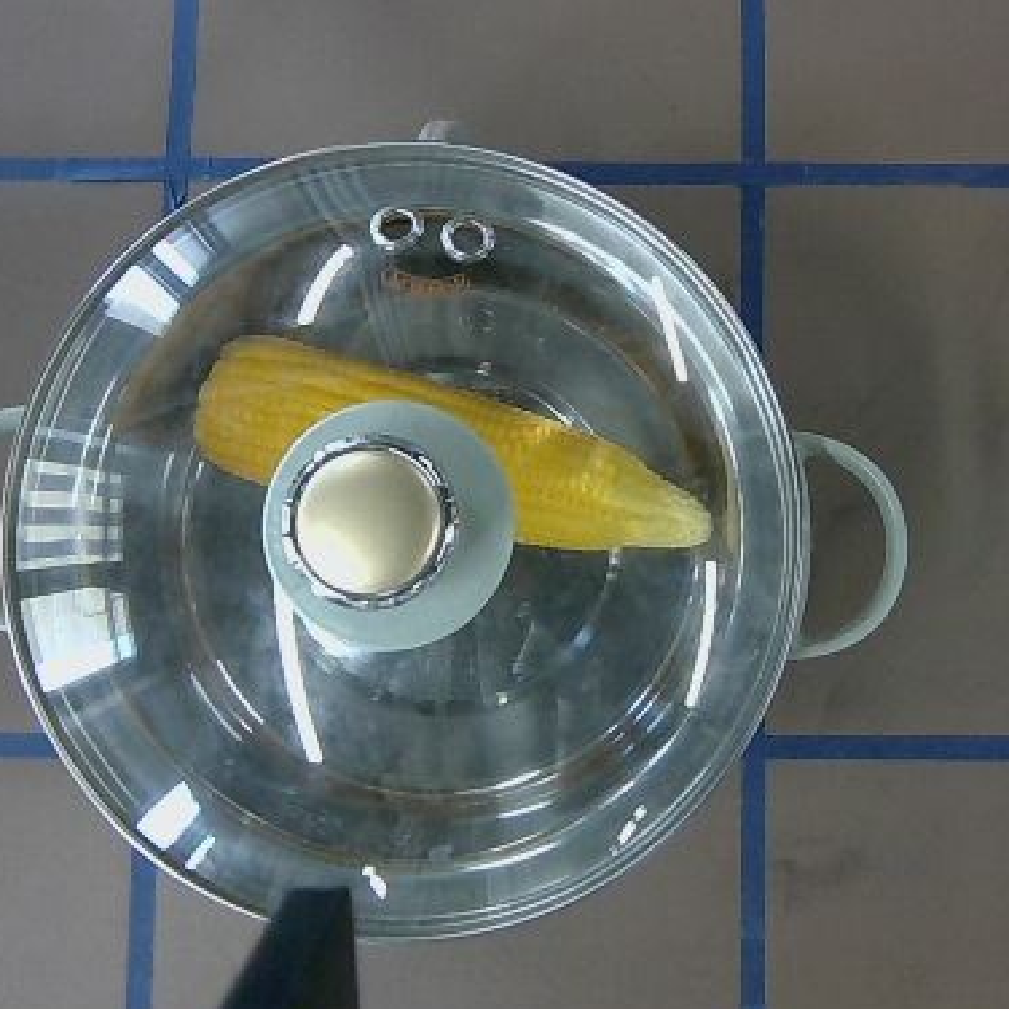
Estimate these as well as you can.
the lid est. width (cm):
24.2
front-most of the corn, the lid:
lid
